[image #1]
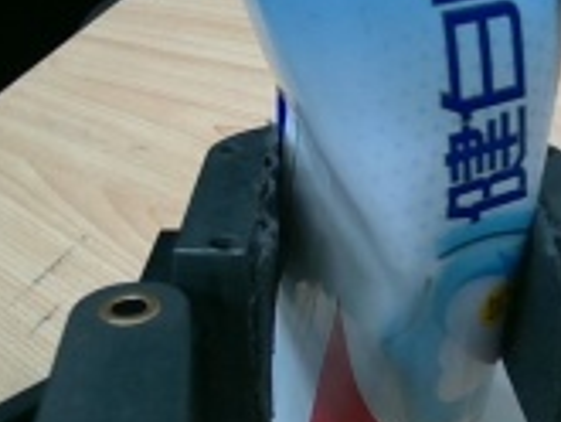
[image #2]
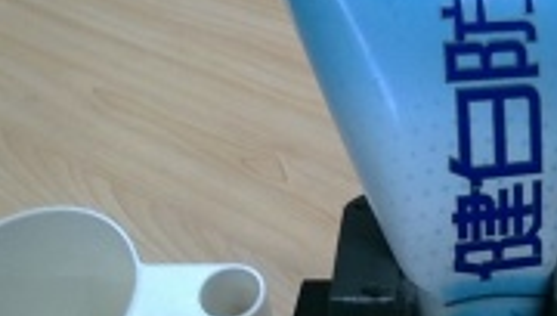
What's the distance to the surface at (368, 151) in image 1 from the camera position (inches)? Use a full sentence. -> The depth of the surface at (368, 151) in image 1 is 2.9 in.
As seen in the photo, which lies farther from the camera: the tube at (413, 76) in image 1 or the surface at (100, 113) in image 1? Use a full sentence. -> Depth comparison of the tube at (413, 76) in image 1 and the surface at (100, 113) in image 1: the farther is the surface at (100, 113) in image 1.
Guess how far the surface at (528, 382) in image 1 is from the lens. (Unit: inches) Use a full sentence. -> Seen from the camera, the surface at (528, 382) in image 1 lies at a depth of 3.3 in.
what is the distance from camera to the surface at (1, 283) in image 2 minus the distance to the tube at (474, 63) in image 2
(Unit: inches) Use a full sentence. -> Relative to the tube at (474, 63) in image 2, the surface at (1, 283) in image 2 is further back by 7.8 in.
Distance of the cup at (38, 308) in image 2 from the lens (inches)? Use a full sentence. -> The cup at (38, 308) in image 2 sits 11.0 in from the camera.
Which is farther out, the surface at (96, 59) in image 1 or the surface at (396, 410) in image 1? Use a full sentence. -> Between the surface at (96, 59) in image 1 and the surface at (396, 410) in image 1, the greater distance from the camera belongs to the surface at (96, 59) in image 1.
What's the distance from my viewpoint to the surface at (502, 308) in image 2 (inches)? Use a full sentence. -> The surface at (502, 308) in image 2 is at a depth of 3.0 in.
